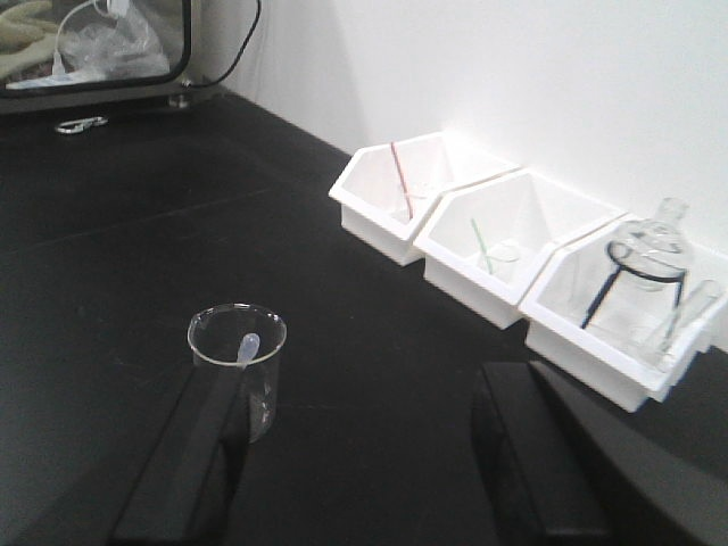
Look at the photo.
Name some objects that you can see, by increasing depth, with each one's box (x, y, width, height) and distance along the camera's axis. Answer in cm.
- clear glass beaker: [188, 304, 99, 138], 48.3 cm
- white plastic bin: [520, 215, 208, 197], 56.5 cm
- clear glass flask: [611, 198, 82, 93], 57.1 cm
- clear plastic tube: [639, 280, 84, 92], 57.6 cm
- white plastic bin: [415, 171, 209, 158], 78.4 cm
- white plastic bin: [329, 132, 187, 134], 84.2 cm
- clear plastic bag: [60, 2, 111, 78], 108.8 cm

